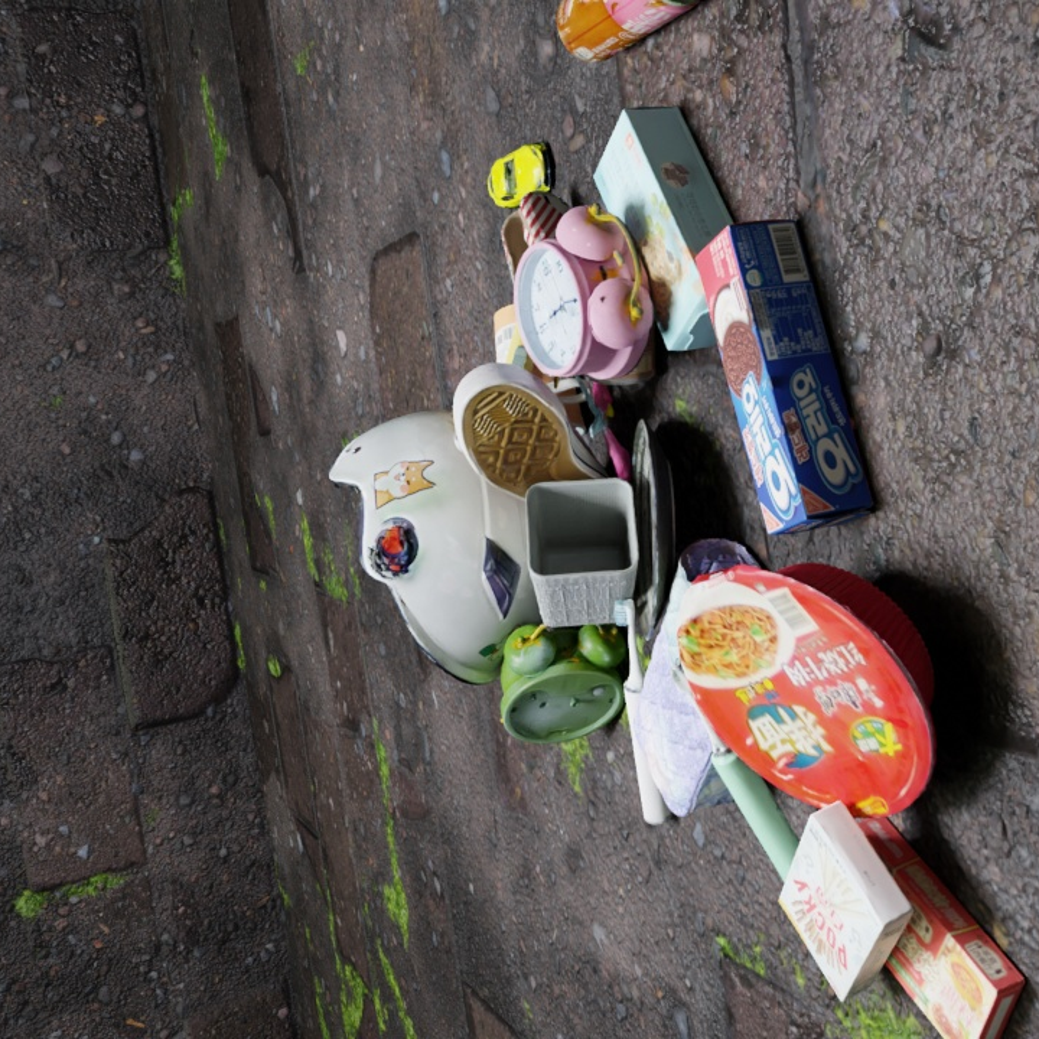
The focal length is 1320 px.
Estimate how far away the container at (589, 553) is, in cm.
113.5
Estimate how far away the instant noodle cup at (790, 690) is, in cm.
85.6
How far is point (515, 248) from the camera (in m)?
1.13
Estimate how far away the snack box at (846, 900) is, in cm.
89.2
